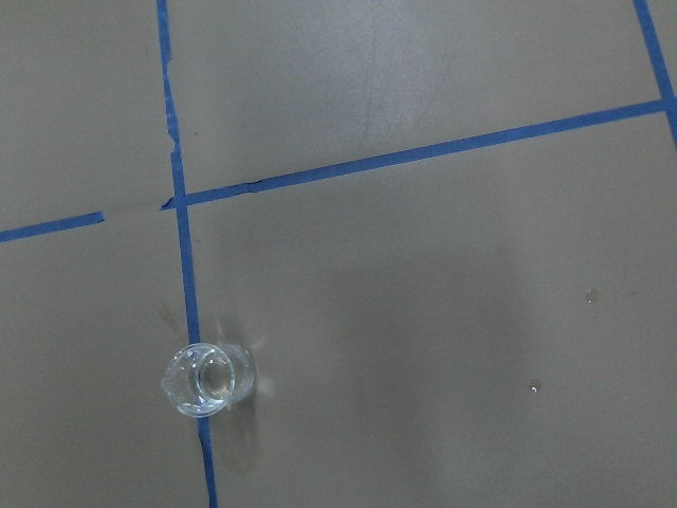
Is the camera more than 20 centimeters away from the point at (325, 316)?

yes

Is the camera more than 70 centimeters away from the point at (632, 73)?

no

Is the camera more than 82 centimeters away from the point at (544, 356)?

no

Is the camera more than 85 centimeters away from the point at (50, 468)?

no

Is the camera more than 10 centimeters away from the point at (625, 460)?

yes

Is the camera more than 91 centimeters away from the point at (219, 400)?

no

